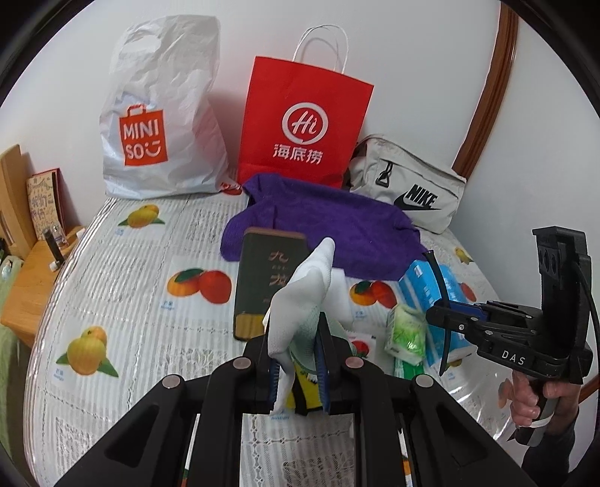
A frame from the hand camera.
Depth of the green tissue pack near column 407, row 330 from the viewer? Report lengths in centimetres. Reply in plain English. Maybe 25.1 centimeters.
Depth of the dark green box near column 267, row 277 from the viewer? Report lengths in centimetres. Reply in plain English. Maybe 22.3 centimeters.
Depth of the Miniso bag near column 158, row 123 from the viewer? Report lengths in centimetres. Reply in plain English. Maybe 24.3 centimeters.
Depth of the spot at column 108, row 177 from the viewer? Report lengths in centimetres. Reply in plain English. Maybe 30.1 centimeters.
